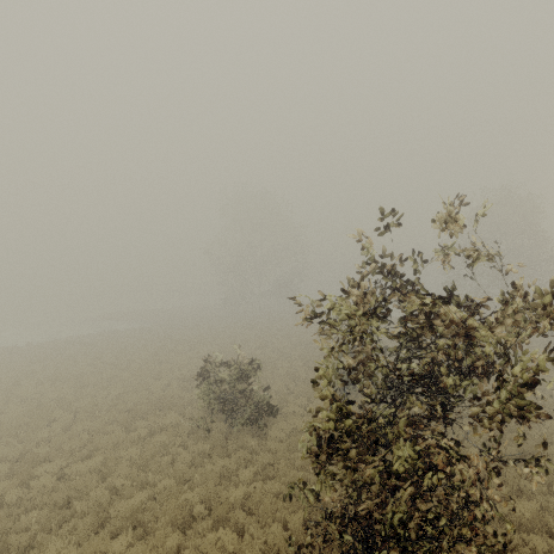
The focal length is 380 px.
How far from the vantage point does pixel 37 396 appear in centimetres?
2015

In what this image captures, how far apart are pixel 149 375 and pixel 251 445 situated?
38.6 feet

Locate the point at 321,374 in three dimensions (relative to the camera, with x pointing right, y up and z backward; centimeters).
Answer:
(59, -120, -494)

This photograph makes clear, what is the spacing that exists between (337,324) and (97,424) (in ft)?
44.6

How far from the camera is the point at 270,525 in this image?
31.6 feet

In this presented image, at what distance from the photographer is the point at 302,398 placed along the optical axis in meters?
17.2

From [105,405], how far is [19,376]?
29.3ft

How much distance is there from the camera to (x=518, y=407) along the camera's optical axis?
13.5ft

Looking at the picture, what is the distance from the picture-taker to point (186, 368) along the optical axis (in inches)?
995

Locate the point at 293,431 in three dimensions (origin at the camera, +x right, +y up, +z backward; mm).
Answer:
(711, -5817, -15324)

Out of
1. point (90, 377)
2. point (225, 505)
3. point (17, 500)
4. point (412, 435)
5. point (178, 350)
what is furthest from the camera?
point (178, 350)

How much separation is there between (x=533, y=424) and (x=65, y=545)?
49.5 ft

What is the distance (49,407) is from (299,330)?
22918mm

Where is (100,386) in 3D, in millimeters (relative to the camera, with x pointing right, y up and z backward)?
(-8891, -5467, -21318)

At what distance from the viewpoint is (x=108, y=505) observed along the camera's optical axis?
10.7 meters

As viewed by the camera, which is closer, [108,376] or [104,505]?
[104,505]

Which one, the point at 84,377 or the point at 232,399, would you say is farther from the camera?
the point at 84,377

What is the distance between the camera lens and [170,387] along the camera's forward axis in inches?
807

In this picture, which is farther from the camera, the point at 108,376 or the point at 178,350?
the point at 178,350

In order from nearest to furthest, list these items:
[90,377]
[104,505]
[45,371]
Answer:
1. [104,505]
2. [90,377]
3. [45,371]

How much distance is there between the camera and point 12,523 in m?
10.0
